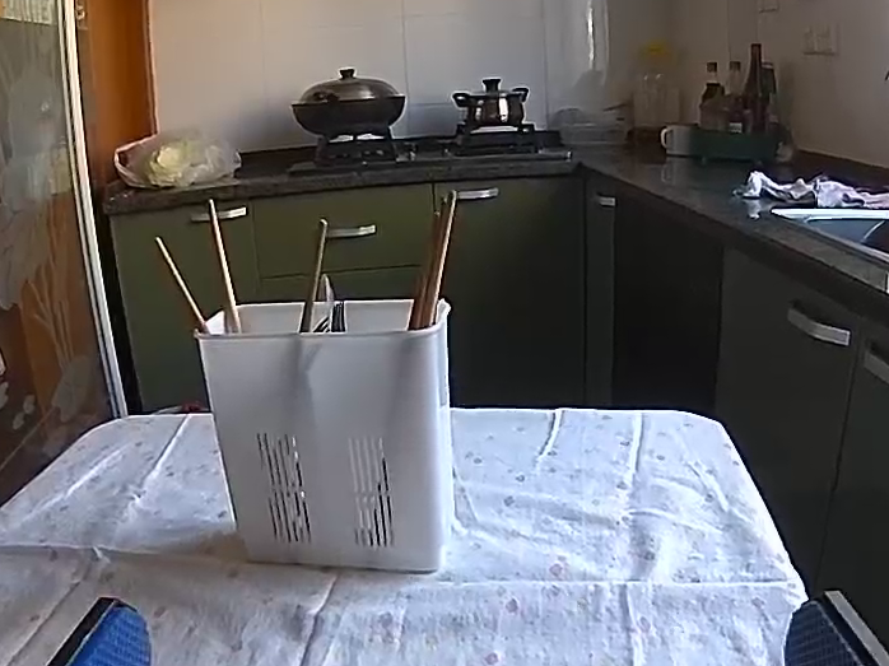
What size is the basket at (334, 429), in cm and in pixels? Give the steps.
True size ≈ 14.3 cm
Edges: (218, 441), (450, 434)
Size in pixels = sqrt((450 - 218)^2 + (441 - 434)^2) = 232 px
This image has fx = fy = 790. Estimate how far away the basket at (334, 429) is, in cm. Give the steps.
Distance = focal length * true size / size in pixels = 790 * 14.3 / 232 = 48.7 cm
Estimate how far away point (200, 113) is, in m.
2.37
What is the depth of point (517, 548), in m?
0.50
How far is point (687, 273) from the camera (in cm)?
135.4
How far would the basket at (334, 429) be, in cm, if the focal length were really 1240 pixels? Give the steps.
Distance = focal length * true size / size in pixels = 1240 * 14.3 / 232 = 76.4 cm
